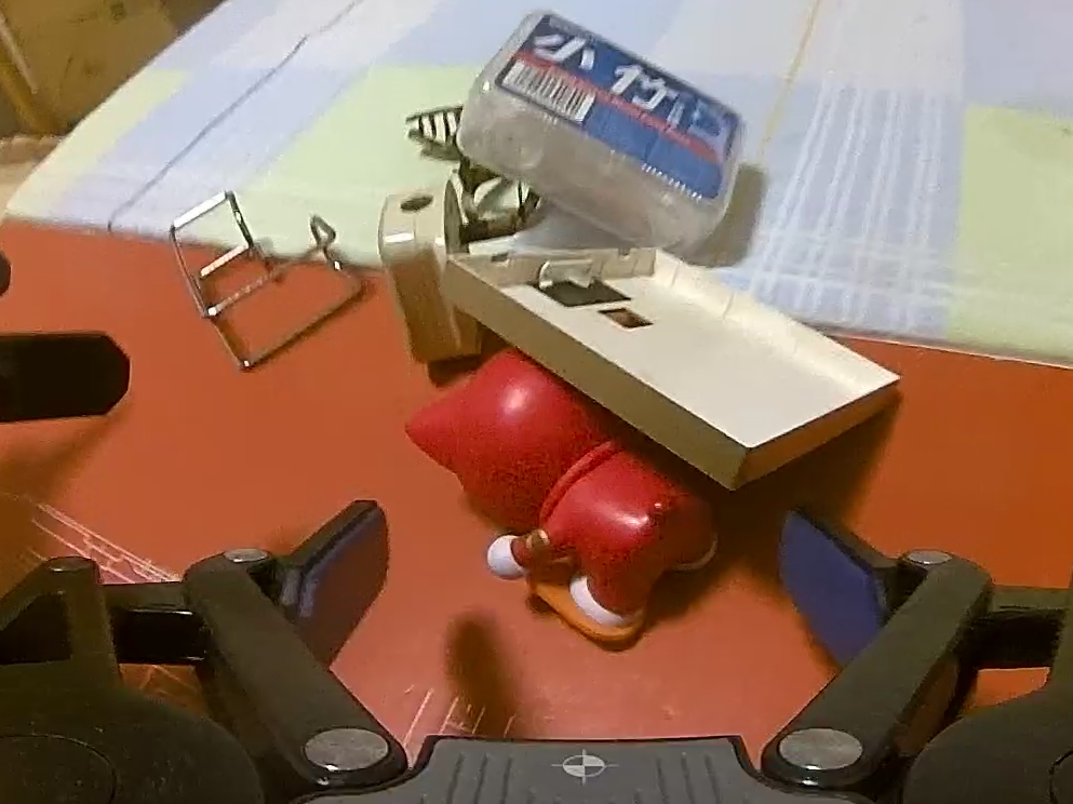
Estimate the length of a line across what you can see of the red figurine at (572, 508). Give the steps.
Physical size ≈ 6.5 cm
Endpoints: (437, 401), (659, 578)
Apparent size = √((659 - 437)² + (578 - 401)²) = 284 px
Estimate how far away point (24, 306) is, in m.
0.325
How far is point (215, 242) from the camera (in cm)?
32.1
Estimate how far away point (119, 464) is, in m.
0.241
